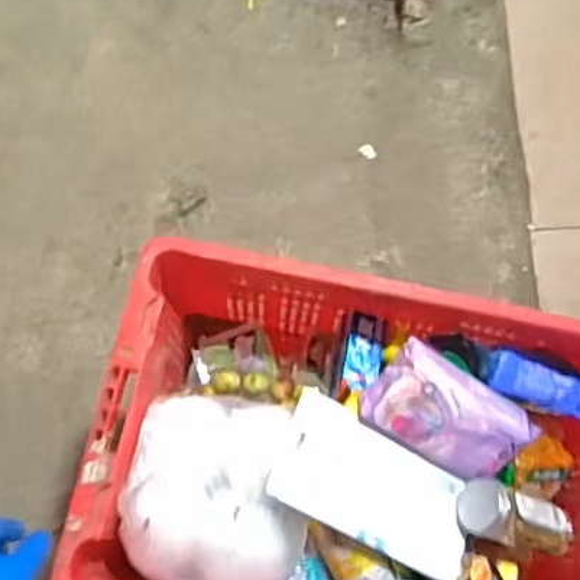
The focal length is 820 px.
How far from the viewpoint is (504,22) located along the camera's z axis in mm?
1783

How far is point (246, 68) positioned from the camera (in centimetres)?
171.6

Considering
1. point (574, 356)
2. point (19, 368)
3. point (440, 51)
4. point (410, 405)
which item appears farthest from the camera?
point (440, 51)

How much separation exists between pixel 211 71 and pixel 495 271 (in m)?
0.719

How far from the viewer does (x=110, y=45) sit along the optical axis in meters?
1.745

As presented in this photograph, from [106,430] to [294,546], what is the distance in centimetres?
24.6

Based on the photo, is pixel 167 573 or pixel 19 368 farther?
pixel 19 368

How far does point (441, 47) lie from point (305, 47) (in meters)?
0.290

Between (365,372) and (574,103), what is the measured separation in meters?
1.001

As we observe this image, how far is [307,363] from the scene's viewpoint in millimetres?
1176

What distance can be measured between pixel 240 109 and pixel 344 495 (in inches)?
39.41

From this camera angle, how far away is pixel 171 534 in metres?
0.905

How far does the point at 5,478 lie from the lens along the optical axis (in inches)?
59.58

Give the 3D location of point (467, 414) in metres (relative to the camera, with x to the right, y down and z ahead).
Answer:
(0.197, 0.138, 0.911)

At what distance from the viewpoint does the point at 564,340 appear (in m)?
1.001

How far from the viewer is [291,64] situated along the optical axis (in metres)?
1.714

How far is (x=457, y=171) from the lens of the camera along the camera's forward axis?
168.9 cm

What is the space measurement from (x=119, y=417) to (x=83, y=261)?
2.467 feet

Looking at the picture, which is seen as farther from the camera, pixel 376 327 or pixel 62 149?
pixel 62 149

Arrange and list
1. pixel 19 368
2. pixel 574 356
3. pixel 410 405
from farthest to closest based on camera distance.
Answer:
pixel 19 368
pixel 574 356
pixel 410 405

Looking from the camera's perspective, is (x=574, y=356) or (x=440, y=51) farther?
(x=440, y=51)

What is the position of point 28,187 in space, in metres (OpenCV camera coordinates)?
(-0.521, -0.205, 1.649)

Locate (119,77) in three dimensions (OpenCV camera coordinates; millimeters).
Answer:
(-358, -446, 1724)
